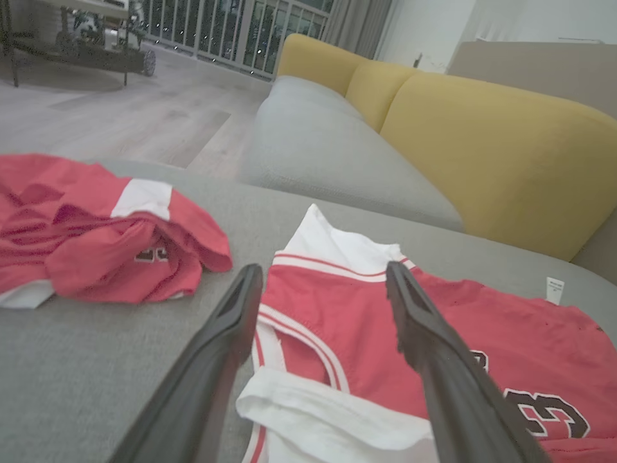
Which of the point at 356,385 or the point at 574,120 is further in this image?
the point at 574,120

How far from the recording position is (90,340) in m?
0.20

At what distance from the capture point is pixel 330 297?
0.930ft

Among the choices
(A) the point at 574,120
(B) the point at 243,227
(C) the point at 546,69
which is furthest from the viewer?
(C) the point at 546,69

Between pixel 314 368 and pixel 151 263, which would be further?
pixel 151 263

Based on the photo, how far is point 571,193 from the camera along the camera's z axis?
2.317ft

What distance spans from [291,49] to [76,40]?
160.6 centimetres

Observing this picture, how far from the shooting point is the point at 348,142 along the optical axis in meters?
1.00

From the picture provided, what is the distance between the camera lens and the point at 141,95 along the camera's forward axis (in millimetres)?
2142

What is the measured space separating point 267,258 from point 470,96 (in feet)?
3.29

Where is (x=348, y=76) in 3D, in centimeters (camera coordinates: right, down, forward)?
(34.4, -133.6, 274.4)

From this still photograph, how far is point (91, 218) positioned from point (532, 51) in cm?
158.4

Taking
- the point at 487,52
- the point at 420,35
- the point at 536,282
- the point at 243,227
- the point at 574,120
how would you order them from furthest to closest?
the point at 420,35
the point at 487,52
the point at 574,120
the point at 536,282
the point at 243,227

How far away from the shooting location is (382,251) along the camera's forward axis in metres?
0.37

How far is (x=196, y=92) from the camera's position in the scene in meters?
2.70

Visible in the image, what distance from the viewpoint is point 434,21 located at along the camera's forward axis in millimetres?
2148

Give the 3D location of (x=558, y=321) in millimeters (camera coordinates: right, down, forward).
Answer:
(284, 102, 333)

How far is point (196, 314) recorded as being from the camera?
23.9 cm

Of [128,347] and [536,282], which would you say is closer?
[128,347]

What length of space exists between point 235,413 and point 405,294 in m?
0.15

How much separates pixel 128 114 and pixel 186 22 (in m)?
2.51

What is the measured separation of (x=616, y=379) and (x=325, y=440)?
33.0 centimetres

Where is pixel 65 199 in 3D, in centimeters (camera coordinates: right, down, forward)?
(-17.1, -2.2, 22.5)
